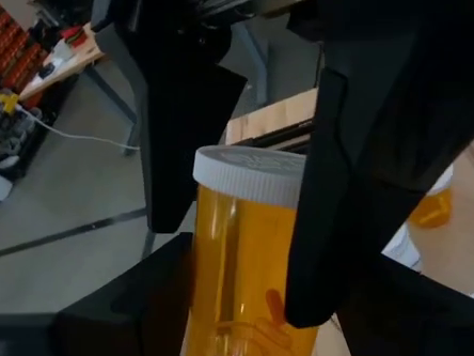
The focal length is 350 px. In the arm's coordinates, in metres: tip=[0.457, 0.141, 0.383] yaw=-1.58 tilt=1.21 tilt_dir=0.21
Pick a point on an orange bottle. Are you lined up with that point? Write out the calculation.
Orange bottle: at (247, 275)
Spot straight below the gripper: (264, 251)
Error right in the picture ≈ 0.003 m
Error up in the picture ≈ -0.020 m
Picture right, in the arm's axes = (cos(yaw), sin(yaw)) = (cos(-1.58), sin(-1.58)) = (-0.009, -1.000)
Picture up, in the arm's axes = (-sin(yaw), cos(yaw)) = (1.000, -0.009)
Move = error right × picture right + error up × picture up = 0.003 × (-0.009, -1.000) + (-0.020) × (1.000, -0.009) = (-0.020, -0.003) m
Target = tip + move = (0.457, 0.141) + (-0.020, -0.003) = (0.437, 0.138) m
Distance to move = √((-0.020)² + (-0.003)²) = 0.02022 m
Lined up (within 0.02 m)? 0.02022 ≥ 0.02, so no
